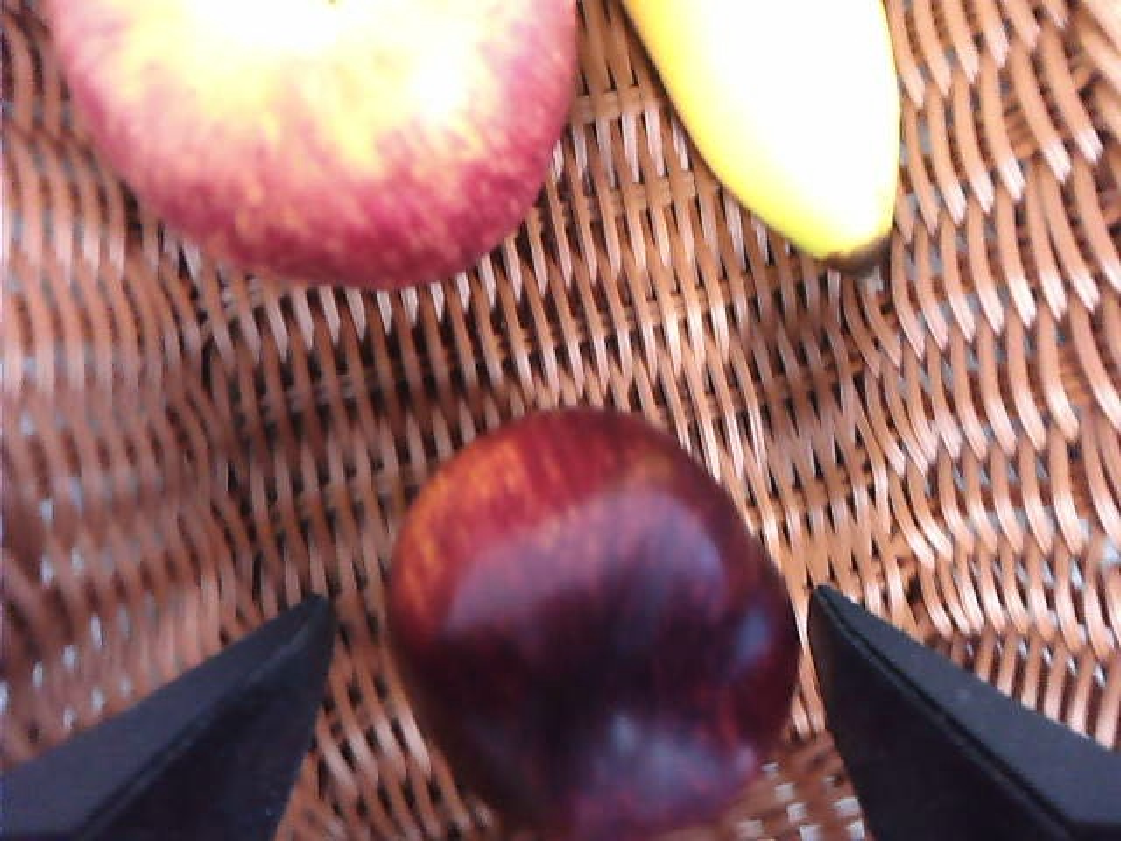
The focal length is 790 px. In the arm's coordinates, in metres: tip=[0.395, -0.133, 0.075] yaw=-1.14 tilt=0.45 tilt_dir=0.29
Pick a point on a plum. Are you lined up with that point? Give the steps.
Plum: pixel (585, 612)
Spot straight below the gripper: (580, 612)
Offset right in the picture ≈ -0.001 m
Offset up in the picture ≈ 0.004 m
Picture right, in the arm's axes = (cos(yaw), sin(yaw)) = (cos(-1.14), sin(-1.14)) = (0.418, -0.909)
Picture up, in the arm's axes = (-sin(yaw), cos(yaw)) = (0.909, 0.418)
Move = offset right × picture right + offset up × picture up = -0.001 × (0.418, -0.909) + 0.004 × (0.909, 0.418) = (0.003, 0.003) m
Target = tip + move = (0.395, -0.133) + (0.003, 0.003) = (0.398, -0.130) m
Length of the move = √(0.003² + 0.003²) = 0.004 m
Lined up (within 0.02 m)? 0.004 < 0.02, so yes
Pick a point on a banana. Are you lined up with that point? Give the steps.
Banana: pixel (771, 106)
Spot straight below the gripper: (580, 612)
Offset right in the picture ≈ 0.032 m
Offset up in the picture ≈ 0.081 m
Picture right, in the arm's axes = (cos(yaw), sin(yaw)) = (cos(-1.14), sin(-1.14)) = (0.418, -0.909)
Picture up, in the arm's axes = (-sin(yaw), cos(yaw)) = (0.909, 0.418)
Move = offset right × picture right + offset up × picture up = 0.032 × (0.418, -0.909) + 0.081 × (0.909, 0.418) = (0.087, 0.005) m
Target = tip + move = (0.395, -0.133) + (0.087, 0.005) = (0.482, -0.128) m
Length of the move = √(0.087² + 0.005²) = 0.087 m
Lined up (within 0.02 m)? 0.087 ≥ 0.02, so no
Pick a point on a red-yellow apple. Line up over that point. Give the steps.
Red-yellow apple: pixel (316, 123)
Spot straight below the gripper: (580, 612)
Offset right in the picture ≈ -0.033 m
Offset up in the picture ≈ 0.062 m
Picture right, in the arm's axes = (cos(yaw), sin(yaw)) = (cos(-1.14), sin(-1.14)) = (0.418, -0.909)
Picture up, in the arm's axes = (-sin(yaw), cos(yaw)) = (0.909, 0.418)
Move = offset right × picture right + offset up × picture up = -0.033 × (0.418, -0.909) + 0.062 × (0.909, 0.418) = (0.043, 0.056) m
Target = tip + move = (0.395, -0.133) + (0.043, 0.056) = (0.438, -0.077) m
Length of the move = √(0.043² + 0.056²) = 0.071 m
Lined up already (within 0.02 m)? 0.071 ≥ 0.02, so no
